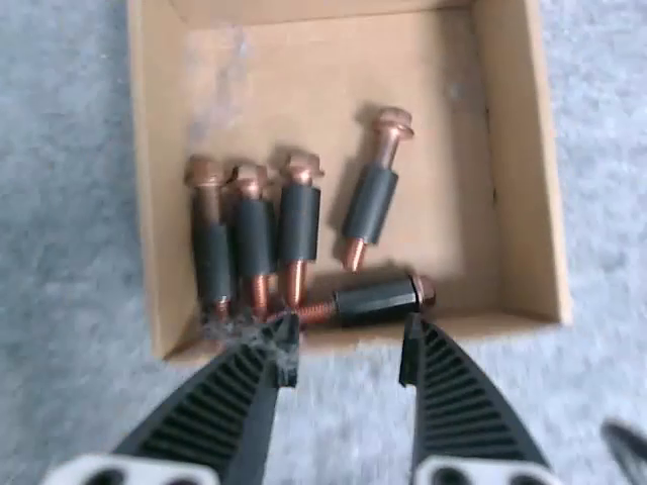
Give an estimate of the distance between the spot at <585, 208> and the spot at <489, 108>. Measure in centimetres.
6.9 centimeters
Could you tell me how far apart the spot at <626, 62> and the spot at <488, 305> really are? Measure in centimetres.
14.6 centimeters
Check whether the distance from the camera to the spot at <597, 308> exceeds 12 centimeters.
yes
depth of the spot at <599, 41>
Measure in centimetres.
23.6 centimeters
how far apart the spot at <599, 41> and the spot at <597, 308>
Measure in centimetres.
13.7 centimeters
